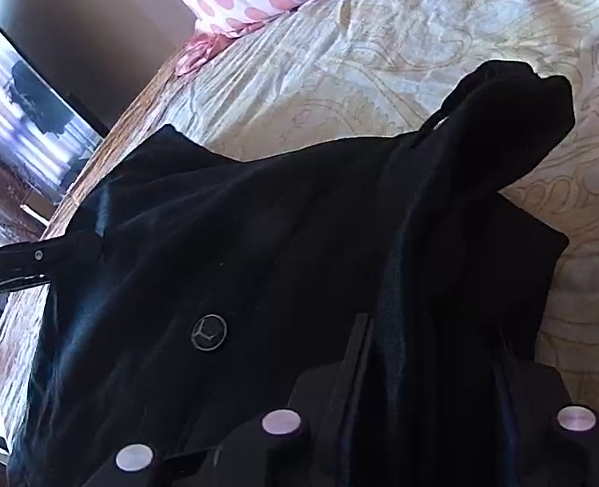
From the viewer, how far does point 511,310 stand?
0.12m

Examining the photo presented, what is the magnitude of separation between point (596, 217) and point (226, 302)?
0.420ft

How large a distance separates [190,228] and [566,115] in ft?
0.51

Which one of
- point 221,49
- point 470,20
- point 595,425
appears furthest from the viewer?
point 221,49

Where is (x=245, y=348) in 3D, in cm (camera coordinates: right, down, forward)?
(-1.8, 3.4, 16.0)

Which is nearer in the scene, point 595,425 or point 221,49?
point 595,425

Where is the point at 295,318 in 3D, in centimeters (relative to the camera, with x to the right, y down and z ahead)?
(-0.2, 2.4, 15.6)

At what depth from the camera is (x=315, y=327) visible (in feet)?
0.49

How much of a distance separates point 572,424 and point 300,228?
12.5 centimetres

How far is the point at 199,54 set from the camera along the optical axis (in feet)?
1.93

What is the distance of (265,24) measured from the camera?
478mm

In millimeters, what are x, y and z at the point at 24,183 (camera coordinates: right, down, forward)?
(-1516, -278, 2376)

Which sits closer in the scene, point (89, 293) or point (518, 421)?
point (518, 421)

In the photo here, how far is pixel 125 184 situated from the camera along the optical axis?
1.014 ft

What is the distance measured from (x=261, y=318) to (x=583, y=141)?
0.12 m

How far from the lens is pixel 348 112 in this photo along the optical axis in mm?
259

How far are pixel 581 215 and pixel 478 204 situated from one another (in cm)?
3.7

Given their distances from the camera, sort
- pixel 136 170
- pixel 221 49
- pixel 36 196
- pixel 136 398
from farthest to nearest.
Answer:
pixel 36 196 > pixel 221 49 > pixel 136 170 > pixel 136 398

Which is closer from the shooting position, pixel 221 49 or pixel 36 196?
pixel 221 49

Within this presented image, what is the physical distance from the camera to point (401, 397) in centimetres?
10.2

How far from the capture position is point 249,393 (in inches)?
5.85

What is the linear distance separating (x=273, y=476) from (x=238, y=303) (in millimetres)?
105

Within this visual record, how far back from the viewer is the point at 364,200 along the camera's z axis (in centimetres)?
18.0
